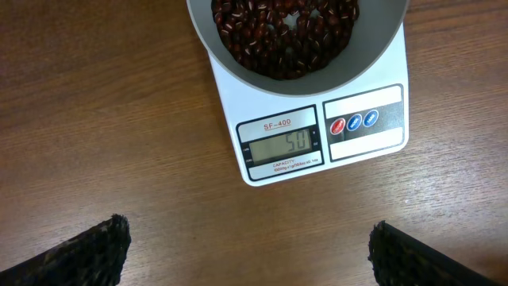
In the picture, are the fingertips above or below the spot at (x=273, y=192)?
Below.
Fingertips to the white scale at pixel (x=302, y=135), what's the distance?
About 5.4in.
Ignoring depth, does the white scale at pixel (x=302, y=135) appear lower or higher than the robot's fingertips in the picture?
Higher.
